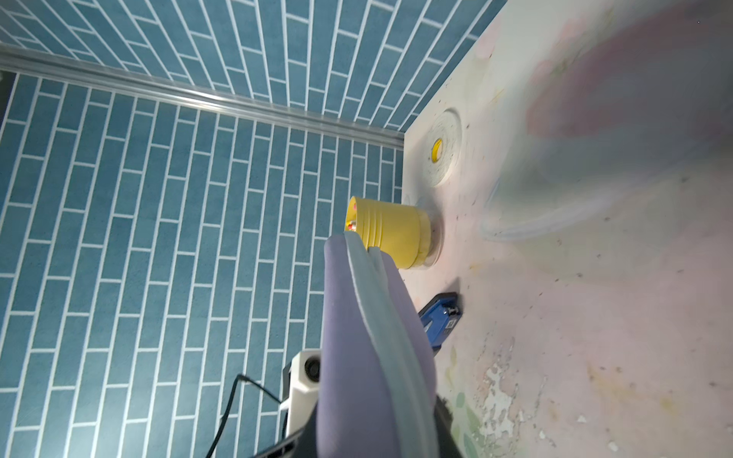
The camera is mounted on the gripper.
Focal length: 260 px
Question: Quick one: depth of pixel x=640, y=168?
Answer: 0.194 m.

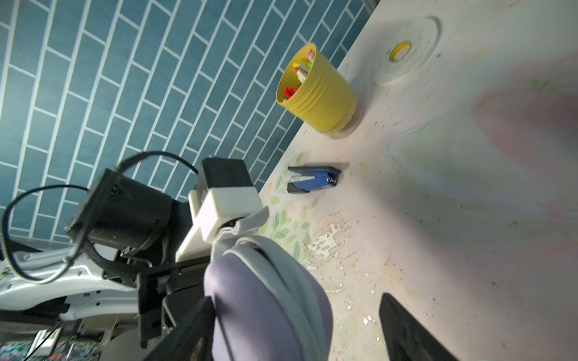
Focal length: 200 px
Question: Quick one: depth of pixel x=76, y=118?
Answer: 0.474 m.

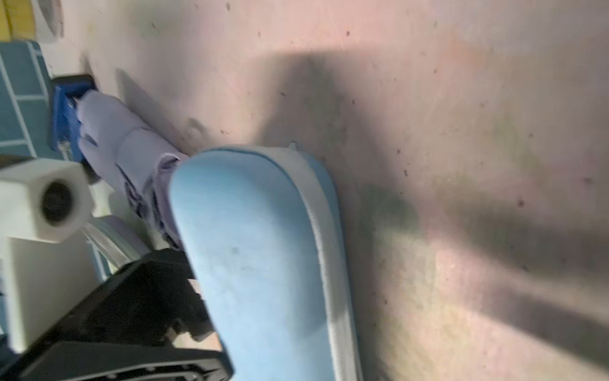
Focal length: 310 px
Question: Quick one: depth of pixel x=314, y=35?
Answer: 0.133 m.

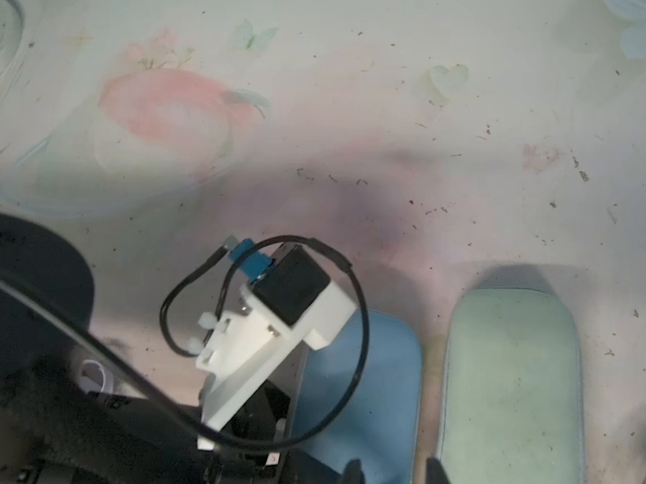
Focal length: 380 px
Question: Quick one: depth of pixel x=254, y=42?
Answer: 0.402 m.

